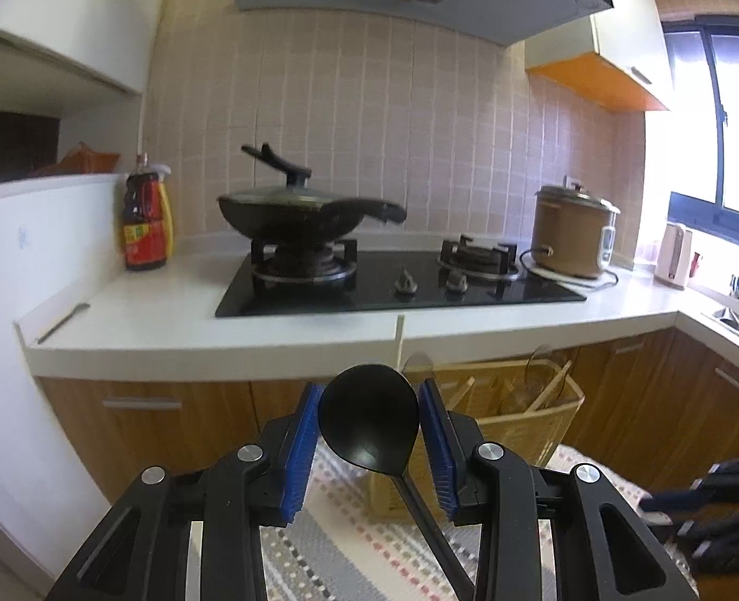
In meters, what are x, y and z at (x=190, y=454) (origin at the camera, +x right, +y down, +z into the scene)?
(-0.292, 0.248, 0.436)

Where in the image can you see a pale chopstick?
(400, 341)

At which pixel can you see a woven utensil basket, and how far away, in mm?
(534, 410), 235 mm

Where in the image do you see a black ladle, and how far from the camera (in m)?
[367, 427], 0.110 m

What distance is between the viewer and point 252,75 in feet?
2.399

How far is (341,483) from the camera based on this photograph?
0.319 metres

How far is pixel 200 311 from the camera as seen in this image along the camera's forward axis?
0.469 m

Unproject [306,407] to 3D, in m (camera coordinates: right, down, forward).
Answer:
(-0.021, 0.035, 0.104)

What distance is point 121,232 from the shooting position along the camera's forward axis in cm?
65.3

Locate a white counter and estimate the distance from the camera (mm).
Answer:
[185, 325], 421 mm

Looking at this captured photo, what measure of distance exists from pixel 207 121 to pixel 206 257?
1.294 feet

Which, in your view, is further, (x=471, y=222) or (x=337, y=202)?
(x=471, y=222)

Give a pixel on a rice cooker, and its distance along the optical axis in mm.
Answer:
(571,239), 782 mm

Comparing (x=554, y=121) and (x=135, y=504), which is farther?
(x=554, y=121)

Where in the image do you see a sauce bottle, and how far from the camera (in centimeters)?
(145,223), 64.2 centimeters

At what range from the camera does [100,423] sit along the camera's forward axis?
37.7cm

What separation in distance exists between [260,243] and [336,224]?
0.184 m

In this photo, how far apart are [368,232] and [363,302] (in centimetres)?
48.8

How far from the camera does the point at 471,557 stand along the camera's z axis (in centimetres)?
23.0

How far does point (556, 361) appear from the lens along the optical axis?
0.540 metres

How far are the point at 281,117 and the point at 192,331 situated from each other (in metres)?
0.682

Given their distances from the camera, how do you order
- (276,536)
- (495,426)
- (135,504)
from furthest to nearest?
(276,536), (495,426), (135,504)

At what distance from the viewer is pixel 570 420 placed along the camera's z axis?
24.2cm
